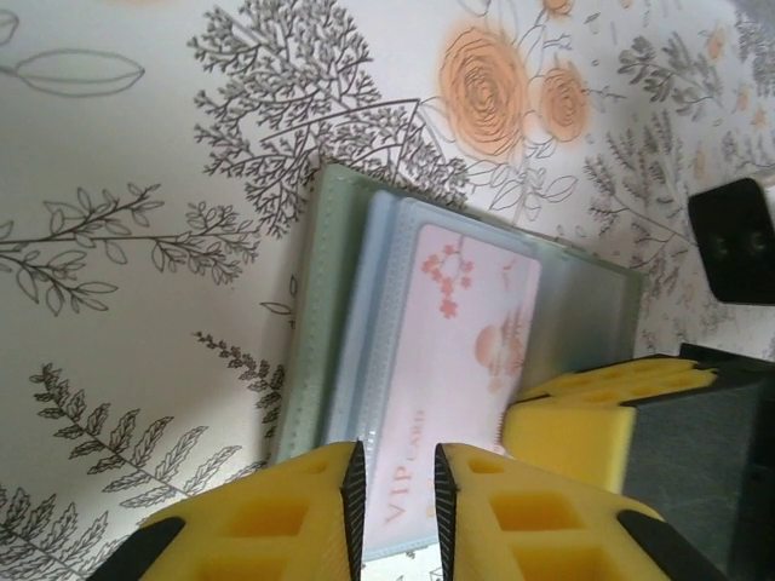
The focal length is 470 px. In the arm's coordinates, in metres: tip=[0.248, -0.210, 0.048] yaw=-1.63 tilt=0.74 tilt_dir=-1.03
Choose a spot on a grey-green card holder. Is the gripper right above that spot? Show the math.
Grey-green card holder: at (311, 315)
Going straight down, the gripper lands at: (321, 421)
Offset right in the picture ≈ -0.001 m
Offset up in the picture ≈ 0.027 m
Picture right, in the arm's axes = (cos(yaw), sin(yaw)) = (cos(-1.63), sin(-1.63)) = (-0.059, -0.998)
Picture up, in the arm's axes = (-sin(yaw), cos(yaw)) = (0.998, -0.059)
Move = offset right × picture right + offset up × picture up = -0.001 × (-0.059, -0.998) + 0.027 × (0.998, -0.059) = (0.027, -0.001) m
New position = tip + move = (0.248, -0.210) + (0.027, -0.001) = (0.275, -0.211) m
Distance to move = √(0.027² + (-0.001)²) = 0.027 m
Lined up (within 0.02 m)? 0.027 ≥ 0.02, so no
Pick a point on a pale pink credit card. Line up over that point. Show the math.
Pale pink credit card: at (466, 327)
Going straight down, the gripper lands at: (321, 421)
Offset right in the picture ≈ 0.044 m
Offset up in the picture ≈ 0.021 m
Picture right, in the arm's axes = (cos(yaw), sin(yaw)) = (cos(-1.63), sin(-1.63)) = (-0.059, -0.998)
Picture up, in the arm's axes = (-sin(yaw), cos(yaw)) = (0.998, -0.059)
Move = offset right × picture right + offset up × picture up = 0.044 × (-0.059, -0.998) + 0.021 × (0.998, -0.059) = (0.018, -0.045) m
New position = tip + move = (0.248, -0.210) + (0.018, -0.045) = (0.266, -0.255) m
Distance to move = √(0.018² + (-0.045)²) = 0.048 m
Already lined up (within 0.02 m)? 0.048 ≥ 0.02, so no
